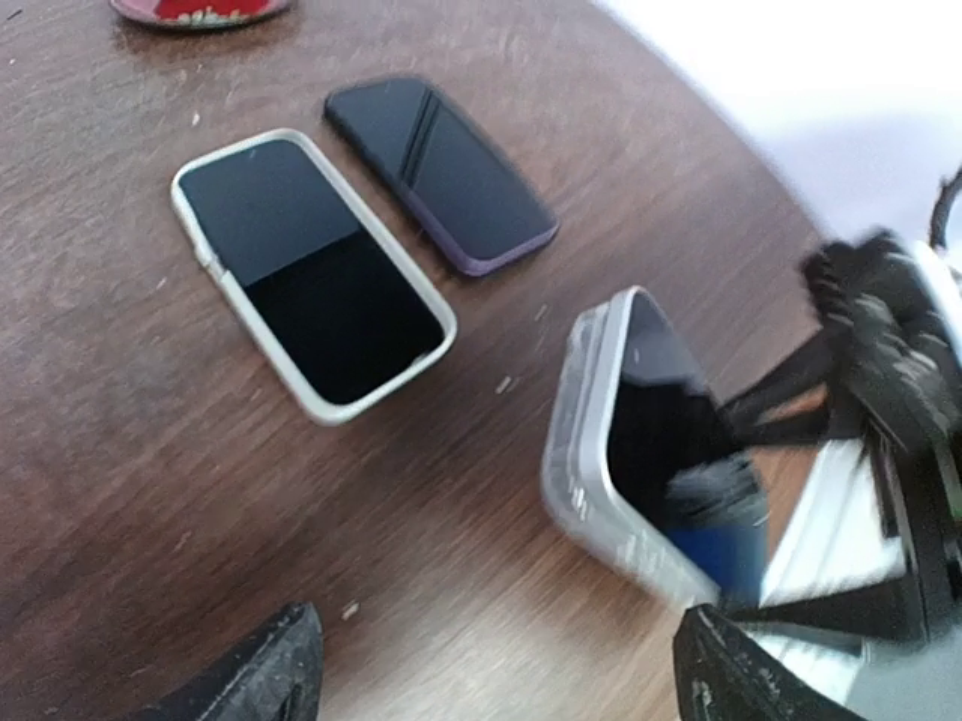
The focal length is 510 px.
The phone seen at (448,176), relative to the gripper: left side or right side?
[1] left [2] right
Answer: 1
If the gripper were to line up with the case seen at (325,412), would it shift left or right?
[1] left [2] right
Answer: 1
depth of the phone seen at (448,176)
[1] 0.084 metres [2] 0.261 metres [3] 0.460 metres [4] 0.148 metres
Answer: 2
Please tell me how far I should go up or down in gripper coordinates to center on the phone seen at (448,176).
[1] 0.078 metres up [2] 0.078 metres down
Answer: 1
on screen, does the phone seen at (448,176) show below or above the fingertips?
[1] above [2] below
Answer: 1
